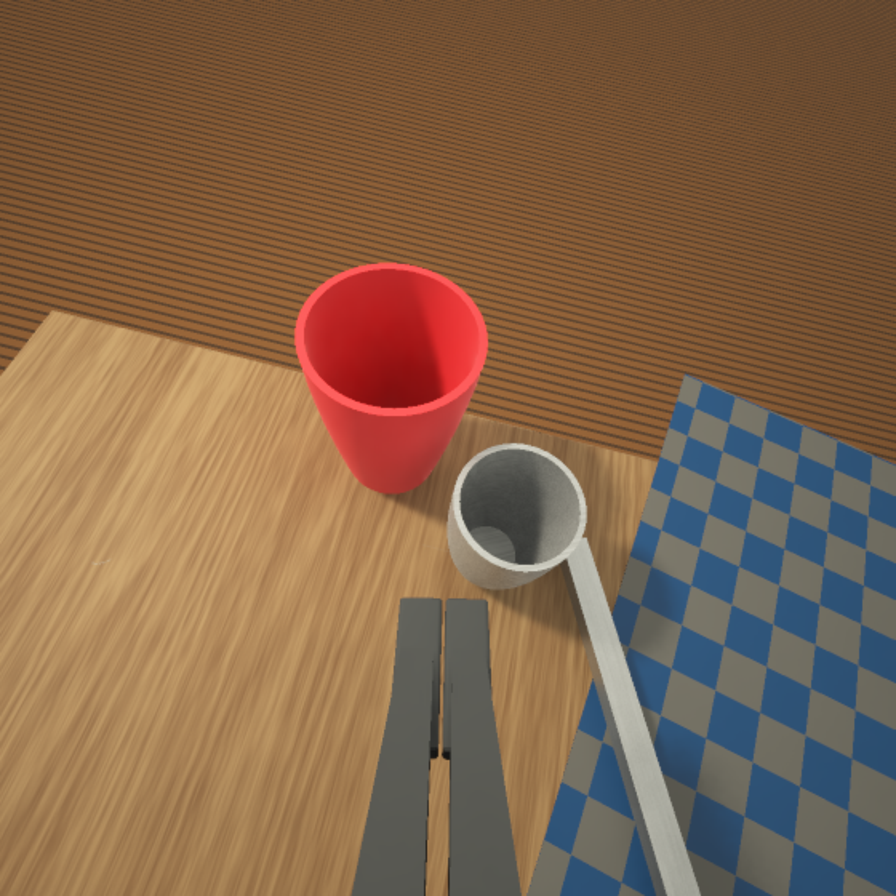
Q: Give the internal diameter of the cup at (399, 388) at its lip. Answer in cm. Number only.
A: 6.7
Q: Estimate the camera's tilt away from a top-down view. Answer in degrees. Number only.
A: 27
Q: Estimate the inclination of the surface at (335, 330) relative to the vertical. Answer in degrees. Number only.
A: 4
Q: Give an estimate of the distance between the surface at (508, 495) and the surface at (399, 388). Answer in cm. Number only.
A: 8.3
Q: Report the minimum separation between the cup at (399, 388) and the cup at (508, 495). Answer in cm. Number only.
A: 1.6
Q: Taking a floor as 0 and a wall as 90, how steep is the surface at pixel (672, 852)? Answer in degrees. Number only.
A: 0
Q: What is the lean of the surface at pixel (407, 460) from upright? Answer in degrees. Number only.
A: 6
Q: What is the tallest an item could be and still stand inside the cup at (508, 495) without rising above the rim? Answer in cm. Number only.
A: 7.4
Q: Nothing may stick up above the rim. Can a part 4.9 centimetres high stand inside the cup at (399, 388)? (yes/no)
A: Yes
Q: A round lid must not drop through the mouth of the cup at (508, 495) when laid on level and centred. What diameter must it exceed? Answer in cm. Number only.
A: 4.8
